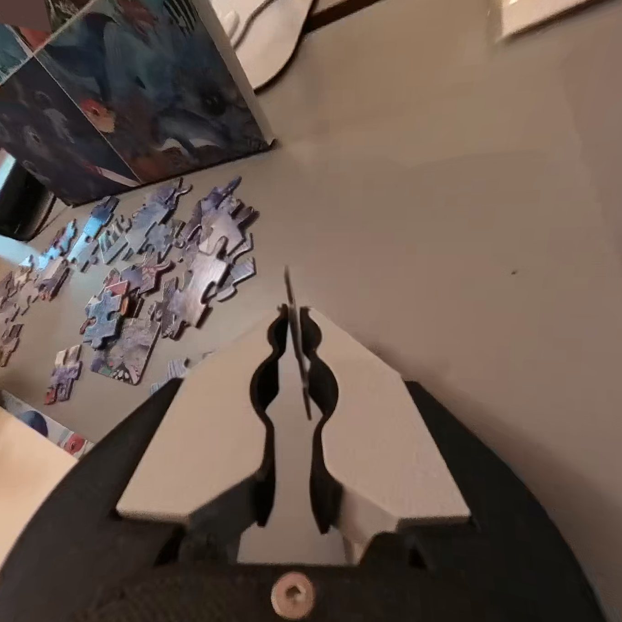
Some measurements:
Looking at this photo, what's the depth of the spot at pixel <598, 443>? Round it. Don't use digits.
Twelve centimetres
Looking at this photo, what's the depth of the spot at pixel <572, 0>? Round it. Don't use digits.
Nineteen centimetres
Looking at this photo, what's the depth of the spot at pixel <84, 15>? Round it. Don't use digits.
Twenty-four centimetres
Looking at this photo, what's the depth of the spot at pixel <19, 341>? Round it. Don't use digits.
Thirty-six centimetres
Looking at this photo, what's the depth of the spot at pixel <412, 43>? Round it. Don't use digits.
Twenty-four centimetres
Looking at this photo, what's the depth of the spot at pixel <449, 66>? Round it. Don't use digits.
Twenty-two centimetres
